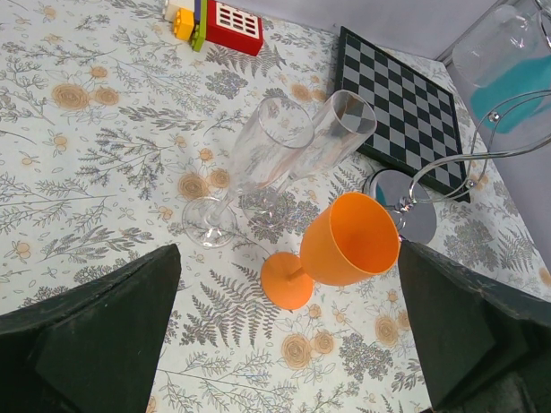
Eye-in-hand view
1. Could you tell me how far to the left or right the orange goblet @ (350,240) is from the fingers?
right: 6.2 cm
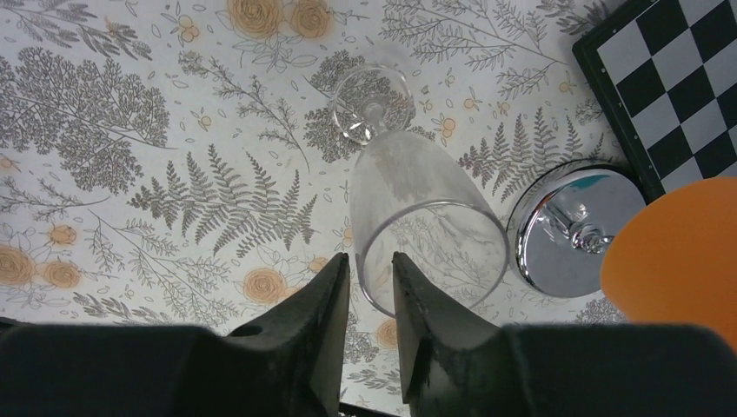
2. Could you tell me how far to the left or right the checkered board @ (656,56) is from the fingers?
right: 23.6 cm
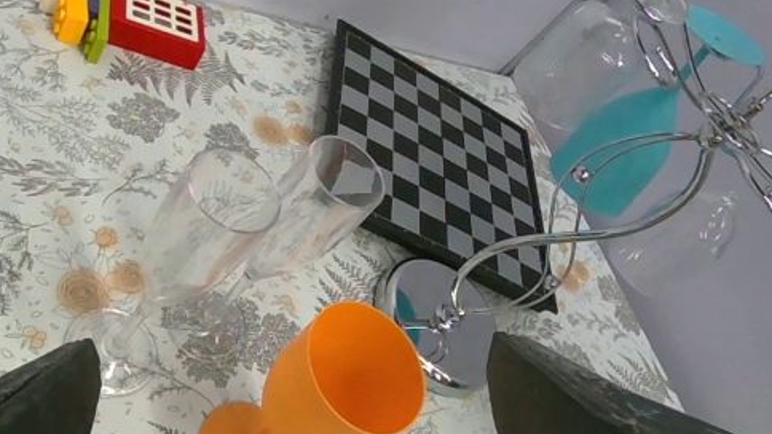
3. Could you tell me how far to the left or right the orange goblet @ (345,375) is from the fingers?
right: 2.8 cm
